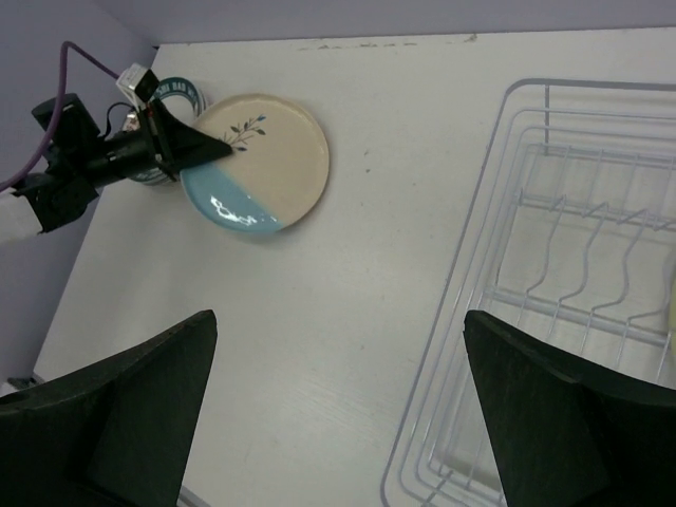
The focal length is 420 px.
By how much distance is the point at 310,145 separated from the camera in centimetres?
60.1

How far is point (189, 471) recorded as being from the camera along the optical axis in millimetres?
568

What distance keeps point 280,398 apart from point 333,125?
1.262ft

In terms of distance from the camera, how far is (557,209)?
441 millimetres

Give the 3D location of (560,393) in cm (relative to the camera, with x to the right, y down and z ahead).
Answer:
(4.4, 2.8, 8.4)

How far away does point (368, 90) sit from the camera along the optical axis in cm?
58.9

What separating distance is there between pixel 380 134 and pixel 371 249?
16.1 centimetres

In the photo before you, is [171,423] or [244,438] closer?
[171,423]

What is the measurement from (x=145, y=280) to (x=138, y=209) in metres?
0.141

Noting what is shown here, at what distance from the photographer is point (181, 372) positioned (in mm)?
118

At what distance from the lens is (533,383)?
9.6cm

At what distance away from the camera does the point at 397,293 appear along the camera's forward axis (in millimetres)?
498

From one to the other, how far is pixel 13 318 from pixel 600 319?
3.131ft

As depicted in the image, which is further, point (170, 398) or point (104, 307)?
point (104, 307)

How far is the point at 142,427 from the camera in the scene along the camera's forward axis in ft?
0.310

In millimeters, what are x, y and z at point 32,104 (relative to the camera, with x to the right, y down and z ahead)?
(-549, -269, 725)

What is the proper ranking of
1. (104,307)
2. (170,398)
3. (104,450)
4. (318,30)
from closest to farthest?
(104,450) → (170,398) → (318,30) → (104,307)

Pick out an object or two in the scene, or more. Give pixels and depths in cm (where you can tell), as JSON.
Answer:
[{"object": "wire dividers", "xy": [576, 265]}, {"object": "green-rimmed plate", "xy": [174, 94], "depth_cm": 74.3}]
